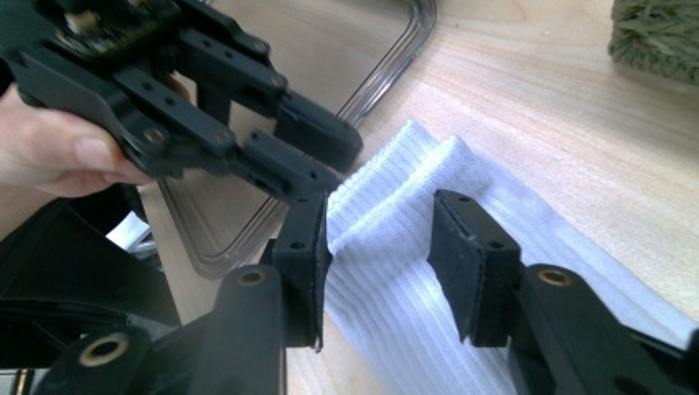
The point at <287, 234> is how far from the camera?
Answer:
0.076 metres
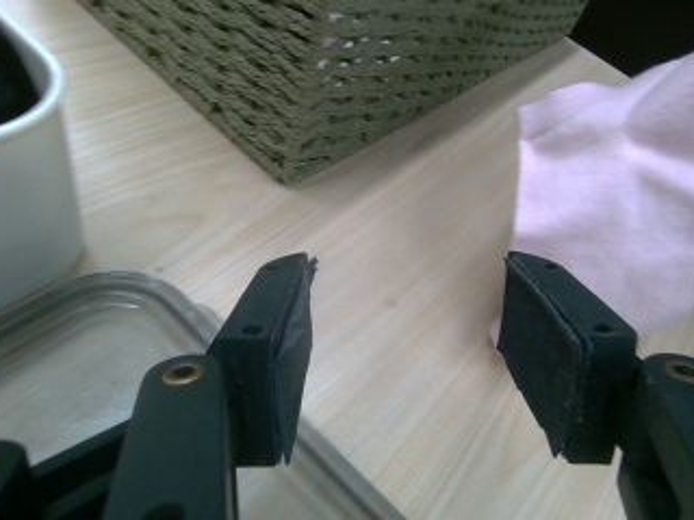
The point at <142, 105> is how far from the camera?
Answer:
0.246 metres
